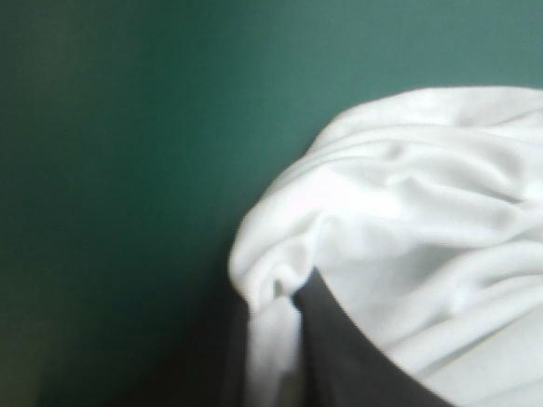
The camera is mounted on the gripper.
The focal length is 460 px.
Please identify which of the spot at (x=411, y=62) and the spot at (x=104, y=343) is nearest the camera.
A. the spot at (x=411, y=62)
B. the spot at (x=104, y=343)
B
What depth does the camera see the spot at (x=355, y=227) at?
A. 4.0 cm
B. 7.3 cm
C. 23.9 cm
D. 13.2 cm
D
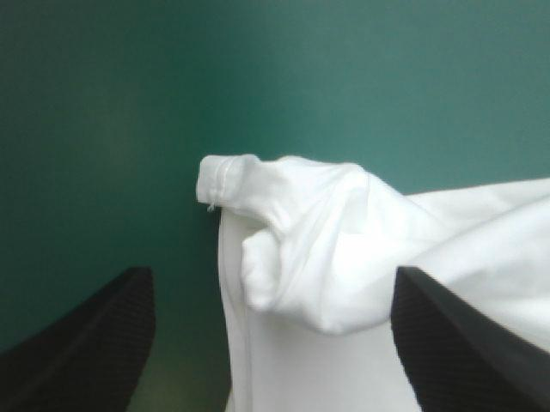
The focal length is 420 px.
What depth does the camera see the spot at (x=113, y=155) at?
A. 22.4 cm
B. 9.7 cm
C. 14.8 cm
A
